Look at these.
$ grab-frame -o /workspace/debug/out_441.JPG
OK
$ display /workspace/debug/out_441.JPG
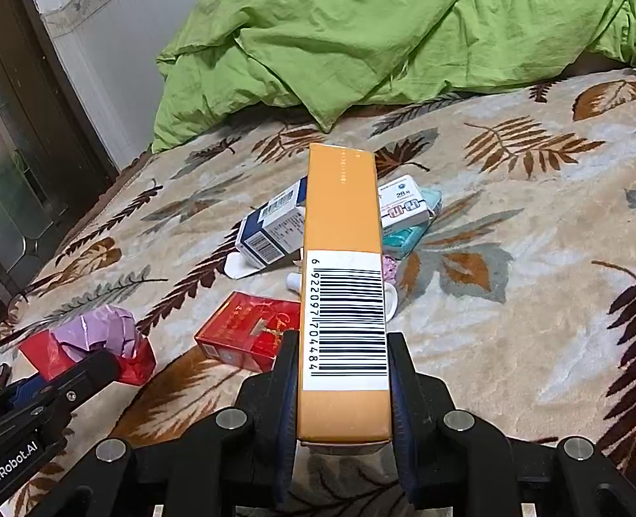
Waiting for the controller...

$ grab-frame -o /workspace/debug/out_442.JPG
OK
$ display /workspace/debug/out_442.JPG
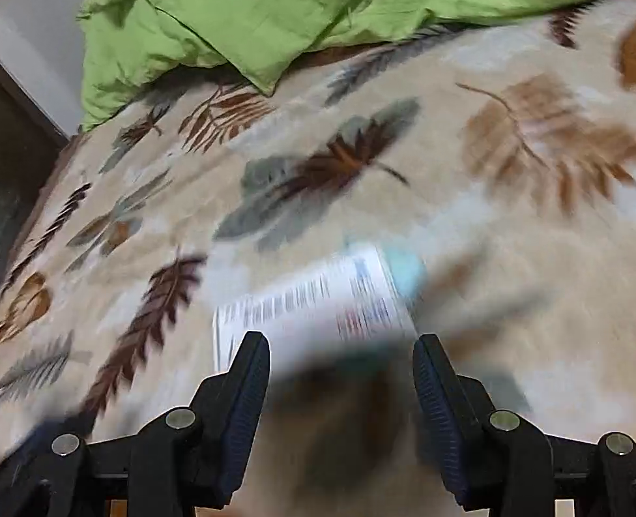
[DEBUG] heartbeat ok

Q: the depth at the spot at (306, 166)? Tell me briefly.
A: 0.319 metres or so.
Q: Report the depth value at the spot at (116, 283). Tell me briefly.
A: It's roughly 0.342 metres from the lens.
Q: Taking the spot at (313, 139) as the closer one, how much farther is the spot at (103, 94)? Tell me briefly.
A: By about 0.233 metres.
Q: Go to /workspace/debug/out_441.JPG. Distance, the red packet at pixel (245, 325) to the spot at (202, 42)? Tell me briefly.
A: About 0.583 metres.
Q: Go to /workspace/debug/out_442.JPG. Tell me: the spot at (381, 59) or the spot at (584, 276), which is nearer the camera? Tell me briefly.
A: The spot at (584, 276) is nearer.
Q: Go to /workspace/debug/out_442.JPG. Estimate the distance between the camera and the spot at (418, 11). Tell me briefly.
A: Approximately 0.367 metres.
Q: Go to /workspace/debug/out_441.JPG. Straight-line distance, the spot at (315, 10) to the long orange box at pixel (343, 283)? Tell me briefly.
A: 0.572 metres or so.
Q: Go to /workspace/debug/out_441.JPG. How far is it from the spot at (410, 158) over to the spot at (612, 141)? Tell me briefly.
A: I get 0.232 metres.
